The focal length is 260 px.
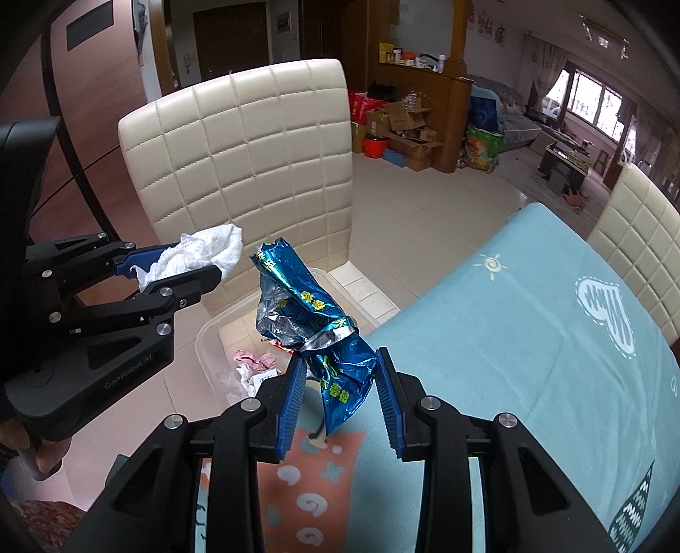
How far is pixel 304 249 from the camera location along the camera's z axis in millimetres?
574

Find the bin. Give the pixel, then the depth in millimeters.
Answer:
[213, 340], 410 millimeters

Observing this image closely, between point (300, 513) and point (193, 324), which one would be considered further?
point (193, 324)

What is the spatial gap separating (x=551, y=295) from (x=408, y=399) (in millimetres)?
305

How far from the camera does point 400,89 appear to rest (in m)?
1.704

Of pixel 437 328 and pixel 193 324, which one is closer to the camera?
pixel 437 328

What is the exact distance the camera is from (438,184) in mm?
1838

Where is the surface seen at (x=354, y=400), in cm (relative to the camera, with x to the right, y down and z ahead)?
(0.6, 4.8, 10.6)

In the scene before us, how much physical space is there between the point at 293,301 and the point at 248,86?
15.21 inches

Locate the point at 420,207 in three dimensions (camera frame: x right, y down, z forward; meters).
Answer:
(0.542, -0.545, 1.635)

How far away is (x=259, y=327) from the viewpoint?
0.123m

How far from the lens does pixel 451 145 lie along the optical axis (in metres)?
1.776

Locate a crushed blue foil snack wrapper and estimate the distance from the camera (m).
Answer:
(306, 311), 0.112 m

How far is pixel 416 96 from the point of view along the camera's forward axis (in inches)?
64.00

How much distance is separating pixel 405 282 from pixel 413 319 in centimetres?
105.2

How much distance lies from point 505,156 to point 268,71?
3.253 meters

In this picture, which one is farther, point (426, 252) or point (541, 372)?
point (426, 252)

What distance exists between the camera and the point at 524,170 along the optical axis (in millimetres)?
2213

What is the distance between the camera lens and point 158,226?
1.095 ft
